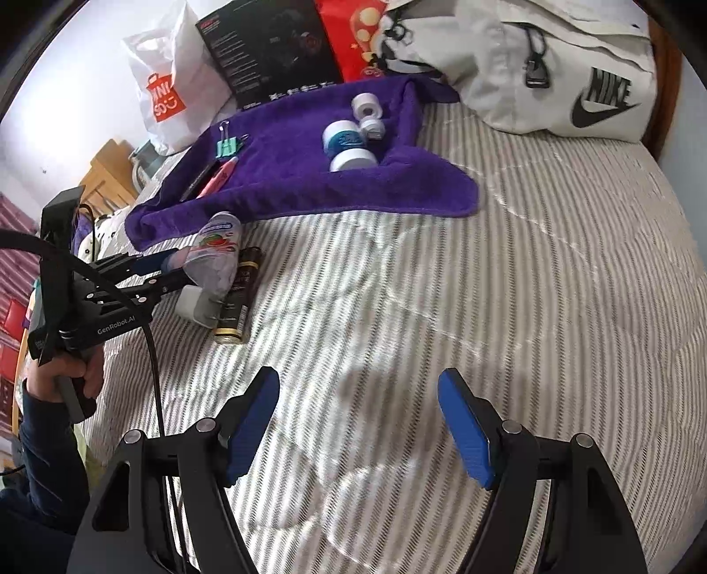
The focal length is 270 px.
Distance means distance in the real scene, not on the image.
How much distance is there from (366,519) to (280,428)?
2.86 inches

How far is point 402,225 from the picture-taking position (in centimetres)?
18.5

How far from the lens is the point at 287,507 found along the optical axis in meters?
0.120

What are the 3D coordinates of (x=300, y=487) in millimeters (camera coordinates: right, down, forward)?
(-33, 106, 125)

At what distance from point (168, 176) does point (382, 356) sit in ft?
1.234

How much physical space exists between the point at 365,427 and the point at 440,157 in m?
0.173

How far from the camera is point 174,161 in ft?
1.348

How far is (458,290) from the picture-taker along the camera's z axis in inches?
6.07

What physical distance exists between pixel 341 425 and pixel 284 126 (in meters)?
0.359

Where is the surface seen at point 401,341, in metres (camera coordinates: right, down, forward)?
(0.023, 0.023, 0.150)

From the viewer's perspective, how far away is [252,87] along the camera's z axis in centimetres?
34.0

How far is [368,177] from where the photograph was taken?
0.166m

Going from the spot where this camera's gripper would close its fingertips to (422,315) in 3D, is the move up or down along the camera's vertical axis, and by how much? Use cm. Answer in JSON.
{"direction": "up", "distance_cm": 2.8}

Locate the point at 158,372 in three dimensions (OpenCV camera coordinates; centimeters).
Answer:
(-17.5, 6.3, 18.4)

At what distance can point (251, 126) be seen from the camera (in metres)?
0.319

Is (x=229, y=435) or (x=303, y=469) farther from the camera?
(x=303, y=469)

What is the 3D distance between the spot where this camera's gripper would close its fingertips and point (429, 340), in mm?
44

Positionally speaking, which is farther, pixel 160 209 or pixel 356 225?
pixel 160 209

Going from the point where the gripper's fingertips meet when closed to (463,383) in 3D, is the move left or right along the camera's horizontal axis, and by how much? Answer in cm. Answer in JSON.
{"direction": "right", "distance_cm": 3.9}

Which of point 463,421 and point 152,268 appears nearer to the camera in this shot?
point 463,421

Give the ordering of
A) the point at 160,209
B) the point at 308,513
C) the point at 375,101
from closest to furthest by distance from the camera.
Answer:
the point at 308,513, the point at 375,101, the point at 160,209

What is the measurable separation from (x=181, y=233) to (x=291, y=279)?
0.576ft

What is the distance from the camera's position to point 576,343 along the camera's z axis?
12.1 cm

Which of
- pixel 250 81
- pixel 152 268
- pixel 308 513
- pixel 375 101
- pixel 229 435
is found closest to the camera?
pixel 229 435

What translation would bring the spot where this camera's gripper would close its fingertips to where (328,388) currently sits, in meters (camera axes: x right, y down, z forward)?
(-0.018, 0.013, 0.019)

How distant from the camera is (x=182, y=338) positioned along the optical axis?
19.2 cm

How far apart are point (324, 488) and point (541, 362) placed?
0.455 feet
